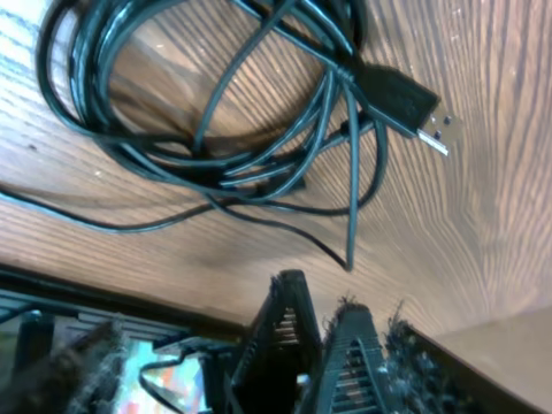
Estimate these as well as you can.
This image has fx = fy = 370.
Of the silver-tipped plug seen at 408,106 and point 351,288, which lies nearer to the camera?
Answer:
silver-tipped plug seen at 408,106
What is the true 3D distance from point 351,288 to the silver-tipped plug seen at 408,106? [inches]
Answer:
13.1
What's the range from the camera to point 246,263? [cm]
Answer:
32.5
